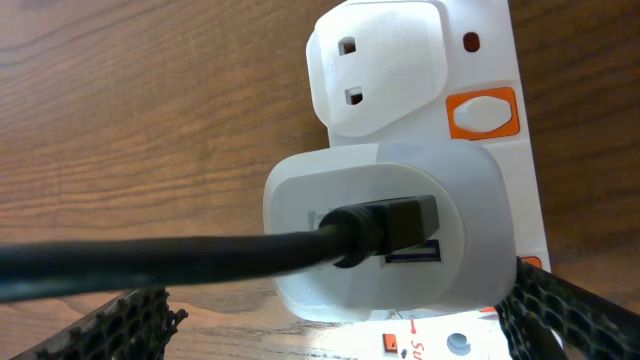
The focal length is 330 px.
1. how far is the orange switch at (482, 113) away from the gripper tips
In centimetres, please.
7.7 cm.
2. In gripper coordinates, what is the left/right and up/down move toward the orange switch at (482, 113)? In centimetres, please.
It's 5.3 cm to the right and 4.7 cm up.
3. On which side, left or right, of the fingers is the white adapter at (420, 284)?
The white adapter at (420, 284)? right.
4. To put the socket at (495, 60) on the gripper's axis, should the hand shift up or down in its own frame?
To aim directly at the socket at (495, 60), the end effector must shift, in its own frame, up.
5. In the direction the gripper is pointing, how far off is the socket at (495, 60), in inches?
1.5 in.
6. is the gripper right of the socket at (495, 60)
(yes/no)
No.
